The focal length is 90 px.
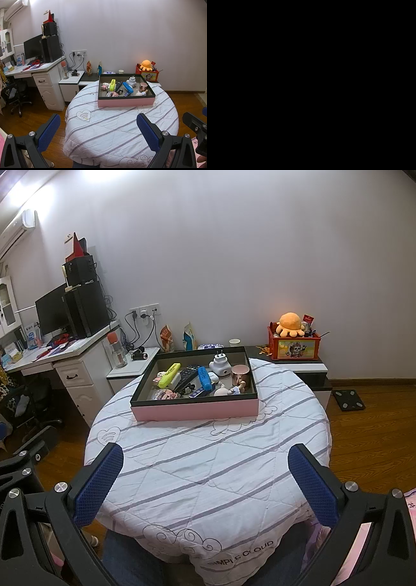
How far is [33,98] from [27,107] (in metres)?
0.284

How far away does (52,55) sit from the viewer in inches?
42.15

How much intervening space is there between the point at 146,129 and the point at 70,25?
59.68 inches

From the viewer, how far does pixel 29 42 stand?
3.566 ft

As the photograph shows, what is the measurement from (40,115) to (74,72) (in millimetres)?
933

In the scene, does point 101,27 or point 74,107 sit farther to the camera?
point 101,27

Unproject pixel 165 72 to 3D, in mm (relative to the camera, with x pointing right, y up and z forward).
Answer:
(1153, 217, 1407)

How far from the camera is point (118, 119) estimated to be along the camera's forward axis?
35.4 cm

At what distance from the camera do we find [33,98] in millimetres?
1569

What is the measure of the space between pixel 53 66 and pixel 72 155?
3.634 ft

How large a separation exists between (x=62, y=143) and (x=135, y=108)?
0.968 metres

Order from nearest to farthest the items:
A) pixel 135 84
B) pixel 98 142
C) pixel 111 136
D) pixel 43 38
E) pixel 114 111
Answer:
1. pixel 98 142
2. pixel 111 136
3. pixel 114 111
4. pixel 135 84
5. pixel 43 38

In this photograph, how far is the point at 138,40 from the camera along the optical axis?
47.28 inches

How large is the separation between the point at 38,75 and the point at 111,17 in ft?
4.185

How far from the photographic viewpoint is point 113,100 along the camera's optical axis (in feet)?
1.316

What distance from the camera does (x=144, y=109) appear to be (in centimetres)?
39.2

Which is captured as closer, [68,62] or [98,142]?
[98,142]

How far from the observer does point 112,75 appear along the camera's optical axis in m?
0.598

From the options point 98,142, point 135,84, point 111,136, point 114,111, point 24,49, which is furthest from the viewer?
point 24,49

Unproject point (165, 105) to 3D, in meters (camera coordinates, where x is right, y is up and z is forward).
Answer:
(0.333, -0.110, 0.401)

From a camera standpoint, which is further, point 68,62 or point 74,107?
point 68,62

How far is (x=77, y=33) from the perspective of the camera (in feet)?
3.942

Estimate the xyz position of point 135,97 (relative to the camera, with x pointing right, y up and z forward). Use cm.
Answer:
(14.5, -5.9, 39.2)
